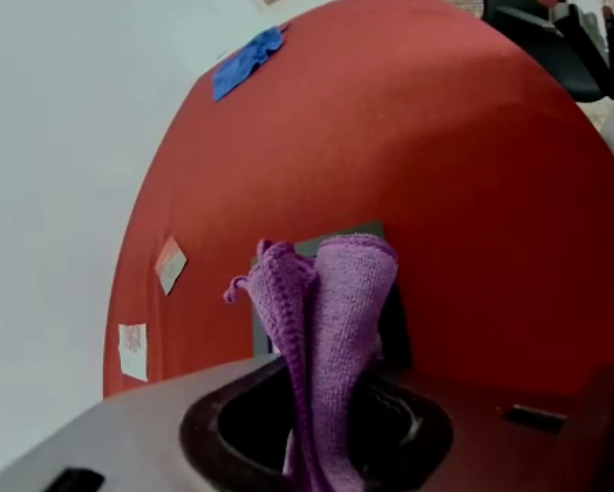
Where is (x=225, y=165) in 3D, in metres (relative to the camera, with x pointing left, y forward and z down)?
(0.118, 0.283, -0.118)

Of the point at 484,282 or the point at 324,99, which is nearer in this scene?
the point at 484,282

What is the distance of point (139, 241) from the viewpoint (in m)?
0.35

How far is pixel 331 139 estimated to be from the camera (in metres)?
0.20

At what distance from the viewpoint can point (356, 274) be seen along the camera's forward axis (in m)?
0.08

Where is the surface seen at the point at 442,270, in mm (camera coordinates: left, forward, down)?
(-89, 120, 15)

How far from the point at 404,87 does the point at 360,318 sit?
0.25 metres

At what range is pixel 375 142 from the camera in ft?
0.58

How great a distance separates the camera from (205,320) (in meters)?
0.20

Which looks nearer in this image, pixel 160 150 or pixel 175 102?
pixel 160 150

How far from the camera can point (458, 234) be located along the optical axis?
0.12 m

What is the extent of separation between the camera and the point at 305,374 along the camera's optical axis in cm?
7.7

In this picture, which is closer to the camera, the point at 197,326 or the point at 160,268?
the point at 197,326

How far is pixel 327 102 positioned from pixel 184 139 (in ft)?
1.23

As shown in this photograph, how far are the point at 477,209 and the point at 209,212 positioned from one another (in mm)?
287

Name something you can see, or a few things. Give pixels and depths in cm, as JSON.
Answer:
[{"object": "purple cloth", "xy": [337, 300], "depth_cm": 8.0}]

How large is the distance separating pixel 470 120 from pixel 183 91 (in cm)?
89.5

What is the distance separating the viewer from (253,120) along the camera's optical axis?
0.30m
